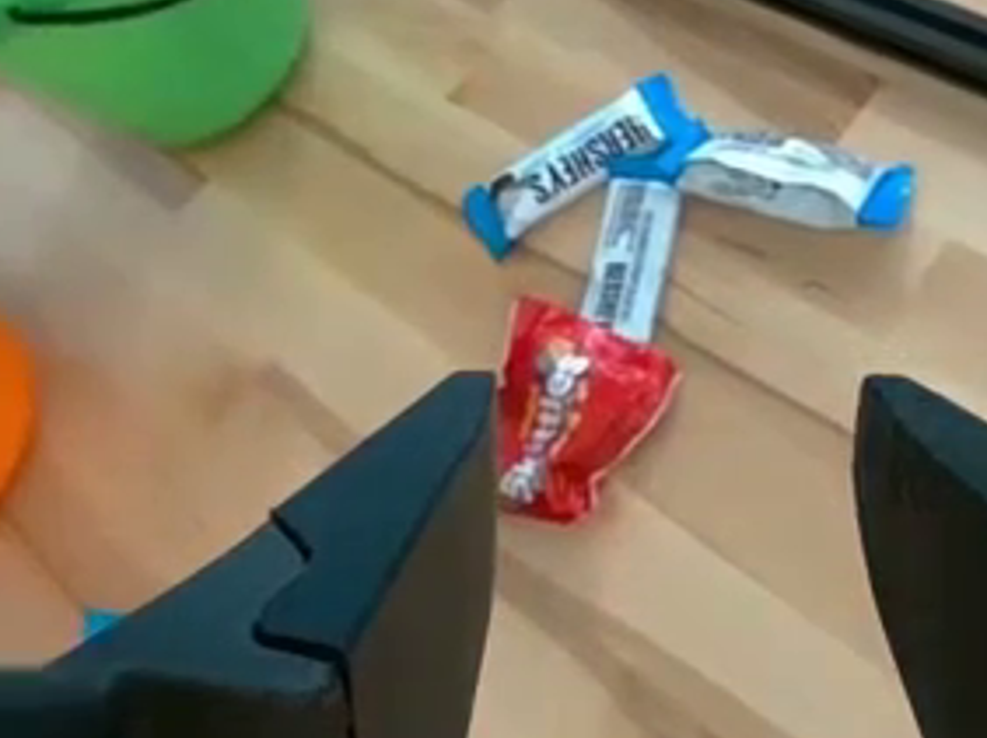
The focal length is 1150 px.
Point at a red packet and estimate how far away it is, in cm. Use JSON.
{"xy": [589, 379], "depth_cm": 39.2}
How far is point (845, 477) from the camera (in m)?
0.364
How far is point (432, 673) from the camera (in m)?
0.080
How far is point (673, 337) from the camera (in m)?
0.406
